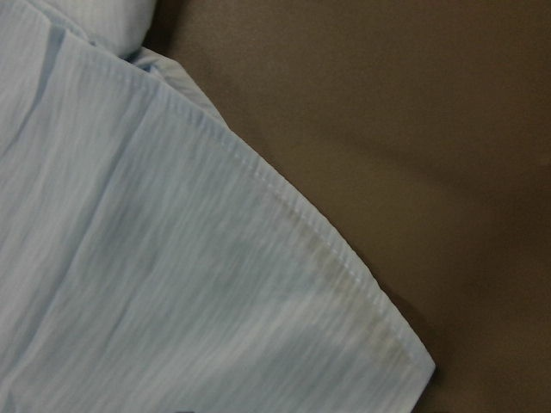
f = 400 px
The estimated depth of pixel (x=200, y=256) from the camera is 17 cm.
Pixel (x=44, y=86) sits 18 cm from the camera.
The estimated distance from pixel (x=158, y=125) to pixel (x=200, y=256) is 6 cm.
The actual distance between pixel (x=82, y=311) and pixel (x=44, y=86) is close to 10 cm.
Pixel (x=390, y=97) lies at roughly 16 cm from the camera.
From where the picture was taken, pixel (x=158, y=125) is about 17 cm away.
